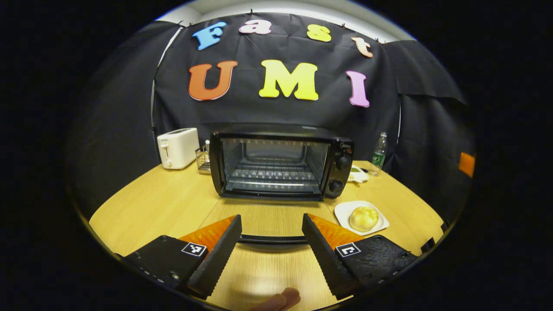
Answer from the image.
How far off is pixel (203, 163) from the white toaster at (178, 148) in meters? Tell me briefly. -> ~0.123 metres
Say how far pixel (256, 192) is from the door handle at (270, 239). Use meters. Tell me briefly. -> ~0.147 metres
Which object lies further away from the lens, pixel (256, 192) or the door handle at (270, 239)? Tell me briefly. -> Pixel (256, 192) is the more distant one.
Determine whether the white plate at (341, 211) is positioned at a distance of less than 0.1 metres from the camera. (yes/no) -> no
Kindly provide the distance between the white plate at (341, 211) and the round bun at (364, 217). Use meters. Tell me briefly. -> I'd say 0.065 metres.
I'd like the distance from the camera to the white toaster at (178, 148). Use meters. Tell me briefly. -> Roughly 0.431 metres.
